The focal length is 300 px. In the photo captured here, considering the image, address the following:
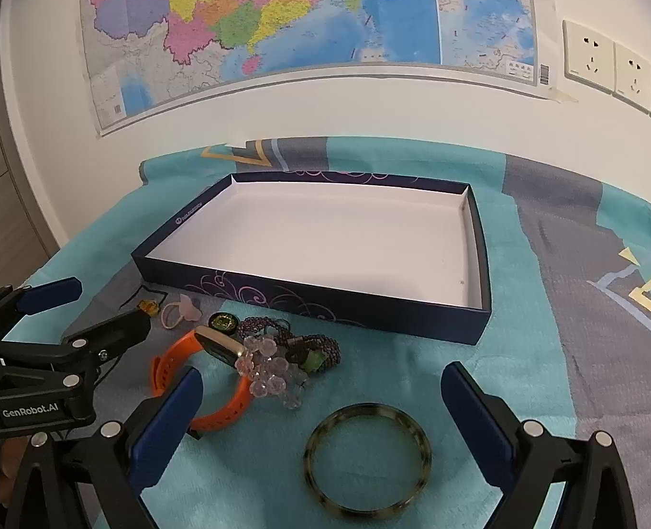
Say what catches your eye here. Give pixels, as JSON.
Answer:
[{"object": "tortoiseshell bangle", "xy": [367, 462]}]

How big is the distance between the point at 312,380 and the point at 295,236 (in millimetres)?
153

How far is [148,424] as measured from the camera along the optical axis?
6.2 cm

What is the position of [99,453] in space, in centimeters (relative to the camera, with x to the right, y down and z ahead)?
(-5.7, 4.6, 4.5)

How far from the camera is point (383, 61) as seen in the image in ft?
1.055

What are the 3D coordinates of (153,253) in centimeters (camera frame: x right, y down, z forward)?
(-17.3, -1.3, 26.0)

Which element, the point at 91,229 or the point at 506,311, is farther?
the point at 91,229

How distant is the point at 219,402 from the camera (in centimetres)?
15.2

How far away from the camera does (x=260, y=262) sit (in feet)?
0.832

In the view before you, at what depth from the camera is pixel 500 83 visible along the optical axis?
0.922 feet

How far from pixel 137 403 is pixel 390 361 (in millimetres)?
168

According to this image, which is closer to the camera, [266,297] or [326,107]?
[266,297]

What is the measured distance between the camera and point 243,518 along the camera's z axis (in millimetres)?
97

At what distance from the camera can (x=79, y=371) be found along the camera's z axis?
78 mm

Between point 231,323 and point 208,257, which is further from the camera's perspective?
point 208,257

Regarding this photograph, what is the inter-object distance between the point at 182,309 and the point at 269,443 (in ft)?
0.397

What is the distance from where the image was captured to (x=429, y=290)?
0.207 metres

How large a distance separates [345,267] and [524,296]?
14.8cm
